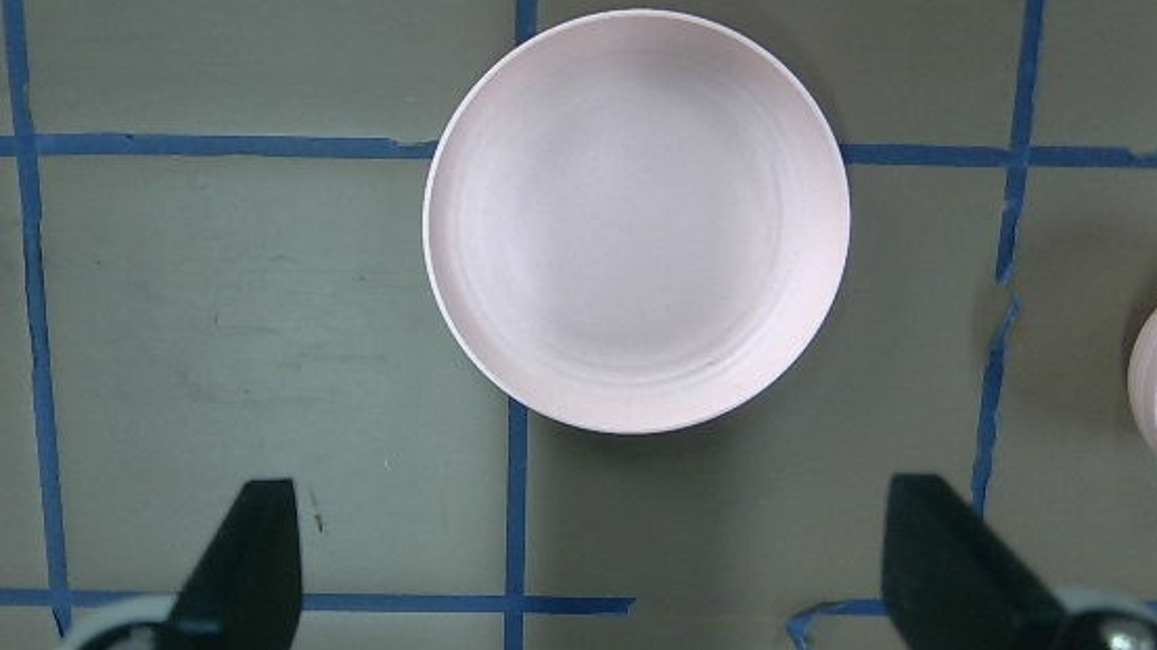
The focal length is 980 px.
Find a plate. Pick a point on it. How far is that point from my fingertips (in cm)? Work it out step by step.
Where the fingertips would meet: pixel (589, 503), depth ~ 15.9 cm
Plate: pixel (639, 218), depth ~ 47.0 cm
Ahead = object depth - fingertip depth = 47.0 - 15.9 = 31.1 cm
Right of the fingertips ~ 4.6 cm
Down from the fingertips ~ -6.2 cm
Total distance = sqrt(ahead**2 + right**2 + down**2) = sqrt(31.1**2 + 4.6**2 + (-6.2)**2) = 32.0 cm
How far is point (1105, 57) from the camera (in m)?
0.46
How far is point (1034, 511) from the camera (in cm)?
50.8
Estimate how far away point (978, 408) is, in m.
0.50
